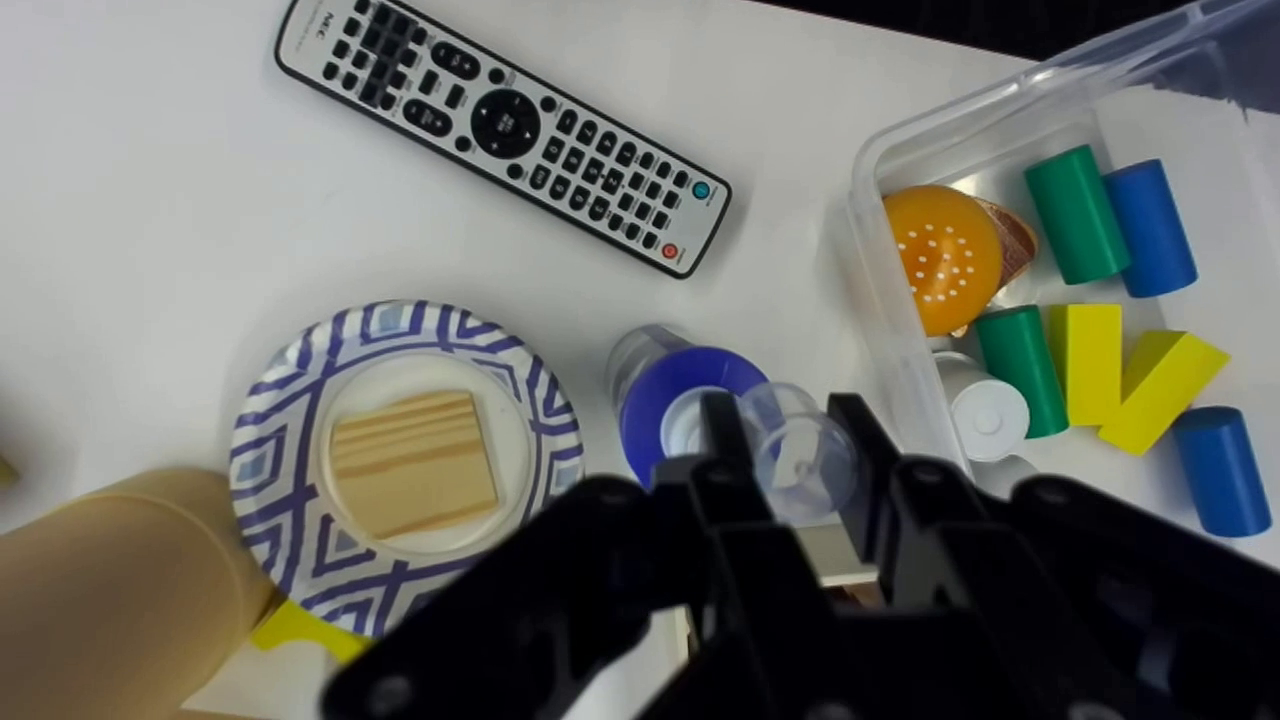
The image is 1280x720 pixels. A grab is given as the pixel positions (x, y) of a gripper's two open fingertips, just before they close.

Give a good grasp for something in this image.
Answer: [[989, 189], [1096, 148]]

